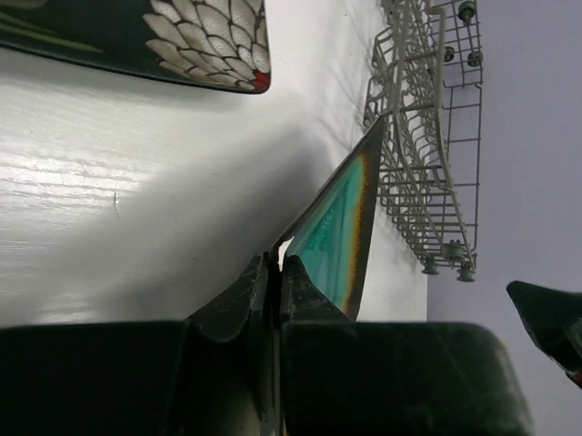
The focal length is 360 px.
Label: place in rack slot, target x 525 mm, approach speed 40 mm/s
what depth is the plate at 341,236 at
Answer in centimetres. Answer in JSON.
Answer: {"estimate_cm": 27.1}
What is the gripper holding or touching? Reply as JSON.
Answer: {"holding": "a teal, plate-like item with a brown and dark edge"}
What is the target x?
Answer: 525 mm
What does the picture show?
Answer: A black gripper holds a teal item with a brown edge over a pale surface, with a wire rack and a dark patterned item nearby.
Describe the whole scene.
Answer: A black gripper at the bottom of the view holds a teal item with a brown edge above a pale surface. A dark item decorated with white, petal-like shapes is at the top left, and a grey wire rack stands at the upper right. Part of a dark object shows at the right edge against a plain, pale background.
Is the gap between the camera and the surface at 281,62 smaller than 62 cm? Answer in JSON.
Answer: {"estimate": true}
depth from camera for the surface at 525,352
Answer in centimetres. Answer in JSON.
Answer: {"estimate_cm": 66.6}
